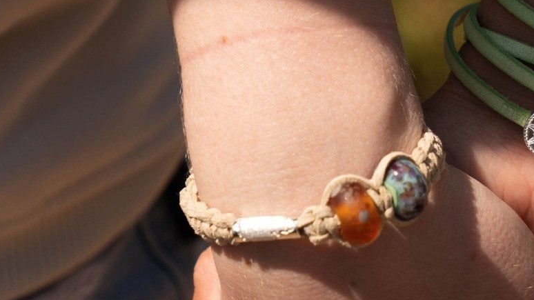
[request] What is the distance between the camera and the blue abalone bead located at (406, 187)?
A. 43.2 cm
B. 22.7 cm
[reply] A.
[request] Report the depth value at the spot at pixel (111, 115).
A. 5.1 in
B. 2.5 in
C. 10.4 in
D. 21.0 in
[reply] D.
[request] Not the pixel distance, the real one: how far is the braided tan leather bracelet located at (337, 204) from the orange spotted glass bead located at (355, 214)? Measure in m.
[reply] 0.006 m
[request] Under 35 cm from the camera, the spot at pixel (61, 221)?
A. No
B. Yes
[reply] A.
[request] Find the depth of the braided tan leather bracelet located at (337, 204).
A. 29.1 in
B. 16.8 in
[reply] B.
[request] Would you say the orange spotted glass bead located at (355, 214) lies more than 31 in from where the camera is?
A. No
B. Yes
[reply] A.
